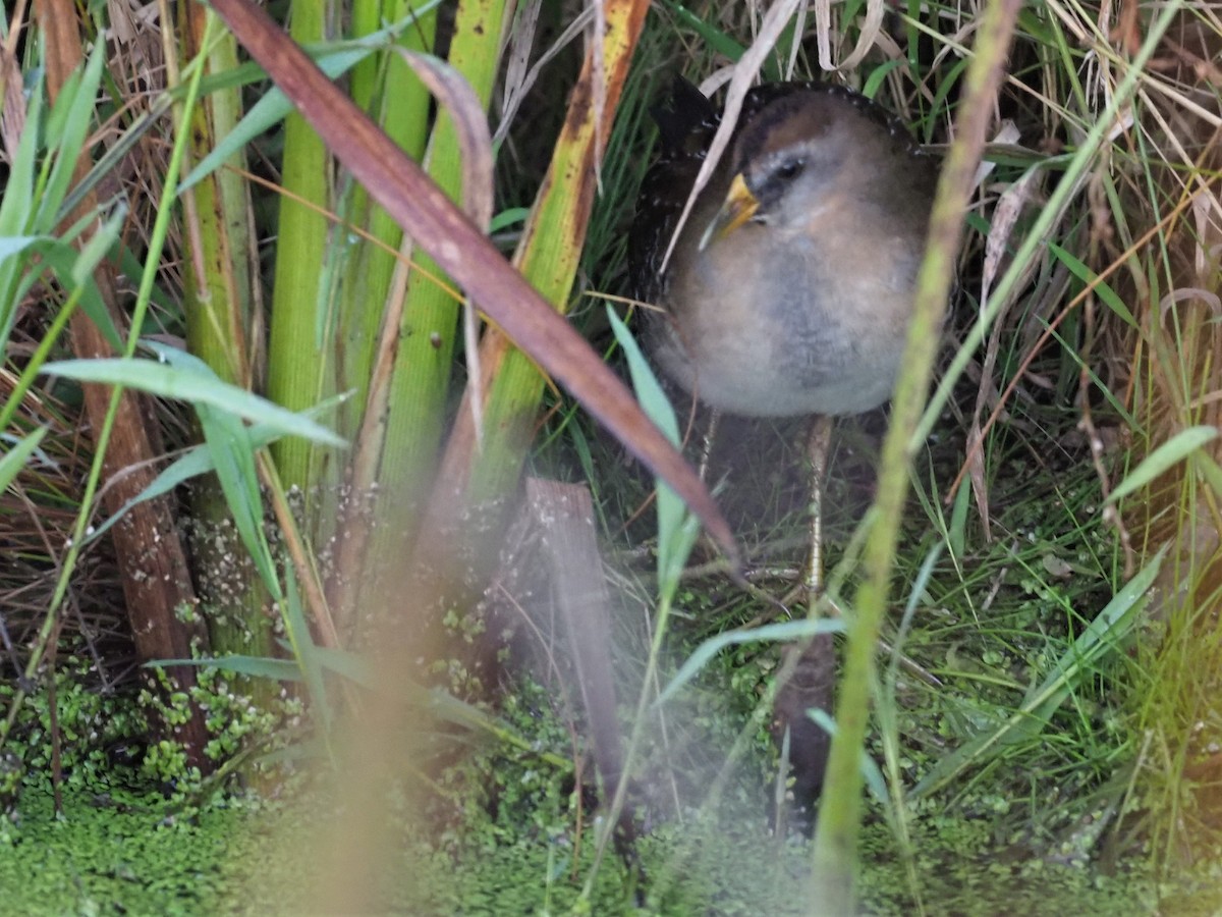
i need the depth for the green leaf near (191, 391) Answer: Roughly 49.8 cm
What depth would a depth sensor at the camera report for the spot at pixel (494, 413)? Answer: Roughly 60.3 cm
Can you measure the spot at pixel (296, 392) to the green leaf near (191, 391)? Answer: Roughly 9.9 cm
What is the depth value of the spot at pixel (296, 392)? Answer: Roughly 59.6 cm
